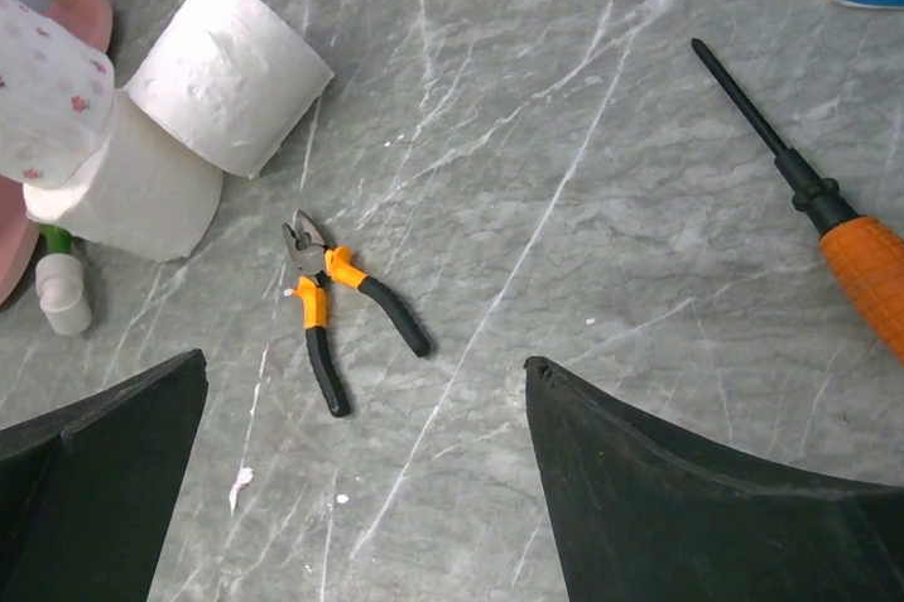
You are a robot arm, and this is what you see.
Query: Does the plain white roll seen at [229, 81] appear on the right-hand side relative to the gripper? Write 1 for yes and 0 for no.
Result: 0
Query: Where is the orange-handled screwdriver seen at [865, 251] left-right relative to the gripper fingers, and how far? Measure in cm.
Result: Maybe 18.8 cm right.
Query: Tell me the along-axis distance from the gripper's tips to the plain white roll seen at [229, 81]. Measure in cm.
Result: It's 24.8 cm.
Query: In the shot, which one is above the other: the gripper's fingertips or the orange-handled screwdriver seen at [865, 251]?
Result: In the shot, the orange-handled screwdriver seen at [865, 251] is above the gripper's fingertips.
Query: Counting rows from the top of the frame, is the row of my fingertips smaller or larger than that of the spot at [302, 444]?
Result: The row number is smaller for the fingertips.
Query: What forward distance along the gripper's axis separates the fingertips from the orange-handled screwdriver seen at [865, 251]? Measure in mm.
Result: Around 63 mm to go.
